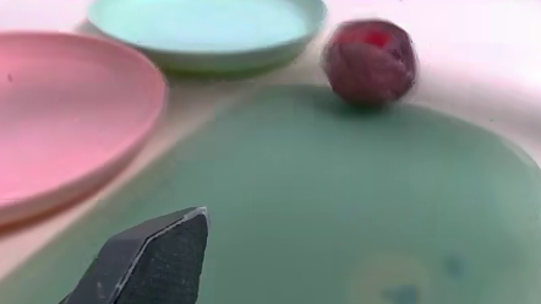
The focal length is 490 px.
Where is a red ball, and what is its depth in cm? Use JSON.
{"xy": [370, 63], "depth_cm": 29.4}
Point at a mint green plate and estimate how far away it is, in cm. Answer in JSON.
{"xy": [195, 20], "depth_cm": 42.6}
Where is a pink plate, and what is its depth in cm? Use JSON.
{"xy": [48, 112], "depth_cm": 30.1}
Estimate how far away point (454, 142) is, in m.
0.306
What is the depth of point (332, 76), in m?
0.313
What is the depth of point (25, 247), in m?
0.221
